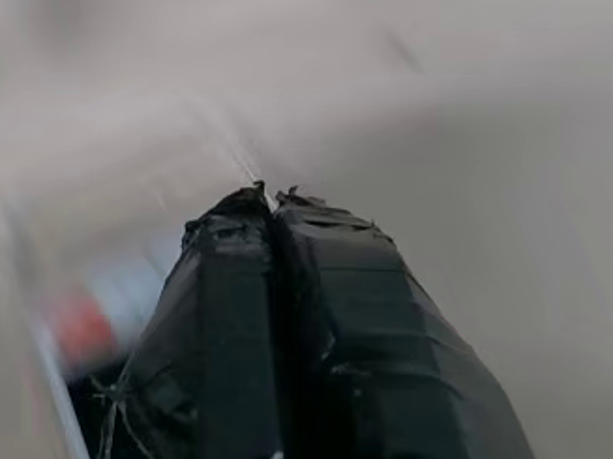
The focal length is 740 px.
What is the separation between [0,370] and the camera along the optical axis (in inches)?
5.67

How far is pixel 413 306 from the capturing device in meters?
0.07

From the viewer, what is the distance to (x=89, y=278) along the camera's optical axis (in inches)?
6.05

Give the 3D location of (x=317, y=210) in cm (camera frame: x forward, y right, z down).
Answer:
(8.9, 0.1, -0.2)

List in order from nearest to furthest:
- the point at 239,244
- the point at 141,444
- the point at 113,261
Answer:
1. the point at 141,444
2. the point at 239,244
3. the point at 113,261

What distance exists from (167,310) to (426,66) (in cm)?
12.3

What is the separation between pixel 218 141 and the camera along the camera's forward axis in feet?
0.55

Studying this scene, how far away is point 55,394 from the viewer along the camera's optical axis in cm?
14.2

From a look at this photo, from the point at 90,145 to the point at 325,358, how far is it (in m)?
0.12

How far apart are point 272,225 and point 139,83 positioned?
0.10 meters

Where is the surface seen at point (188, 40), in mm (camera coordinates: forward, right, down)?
(183, -30, -48)

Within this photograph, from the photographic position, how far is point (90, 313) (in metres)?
0.15

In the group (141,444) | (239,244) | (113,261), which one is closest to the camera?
(141,444)

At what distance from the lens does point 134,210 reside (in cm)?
16.1

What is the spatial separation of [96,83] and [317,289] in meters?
0.13

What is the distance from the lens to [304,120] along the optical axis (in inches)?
6.74

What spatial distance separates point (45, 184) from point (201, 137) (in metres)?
0.04

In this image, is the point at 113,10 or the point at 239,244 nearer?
the point at 239,244

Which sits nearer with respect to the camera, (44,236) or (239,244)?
(239,244)

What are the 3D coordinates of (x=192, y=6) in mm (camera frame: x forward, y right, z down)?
(188, -30, -58)

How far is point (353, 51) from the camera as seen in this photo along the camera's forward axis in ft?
0.59

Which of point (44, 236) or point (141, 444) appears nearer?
point (141, 444)
